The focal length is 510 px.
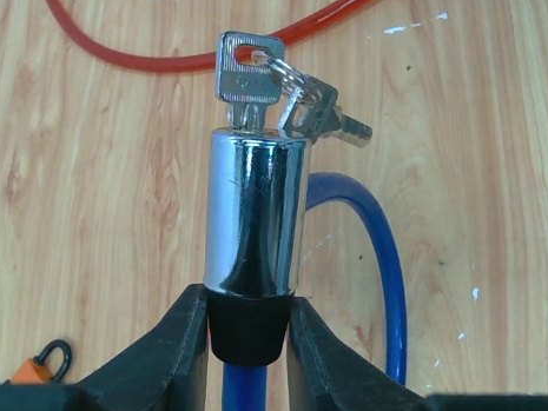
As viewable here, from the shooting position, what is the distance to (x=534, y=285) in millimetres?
285

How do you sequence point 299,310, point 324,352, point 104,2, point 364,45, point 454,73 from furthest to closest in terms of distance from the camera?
1. point 104,2
2. point 364,45
3. point 454,73
4. point 299,310
5. point 324,352

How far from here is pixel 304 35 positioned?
0.397 meters

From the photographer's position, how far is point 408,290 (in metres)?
0.313

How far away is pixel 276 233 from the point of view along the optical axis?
0.395 feet

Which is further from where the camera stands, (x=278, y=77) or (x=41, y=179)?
(x=41, y=179)

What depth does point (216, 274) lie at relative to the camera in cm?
12.5

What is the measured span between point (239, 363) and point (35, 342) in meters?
0.367

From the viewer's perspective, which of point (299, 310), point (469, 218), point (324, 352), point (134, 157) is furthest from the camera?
point (134, 157)

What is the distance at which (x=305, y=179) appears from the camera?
12.4cm

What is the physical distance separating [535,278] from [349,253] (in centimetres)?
10.9

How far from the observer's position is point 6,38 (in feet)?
1.870

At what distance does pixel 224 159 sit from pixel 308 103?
0.088ft

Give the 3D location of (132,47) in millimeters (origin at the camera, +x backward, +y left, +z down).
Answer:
(-478, 132, -146)

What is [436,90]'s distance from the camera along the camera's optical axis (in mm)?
342

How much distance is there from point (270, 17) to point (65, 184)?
0.235 metres

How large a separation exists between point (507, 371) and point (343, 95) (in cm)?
20.9

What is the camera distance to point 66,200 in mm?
459

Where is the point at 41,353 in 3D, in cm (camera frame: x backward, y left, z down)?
(-40.7, 19.3, 12.3)

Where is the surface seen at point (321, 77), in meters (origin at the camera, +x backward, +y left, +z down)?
(-0.383, -0.034, -0.094)

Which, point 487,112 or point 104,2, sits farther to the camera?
point 104,2

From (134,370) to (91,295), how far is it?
1.173 feet

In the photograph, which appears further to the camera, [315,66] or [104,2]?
[104,2]
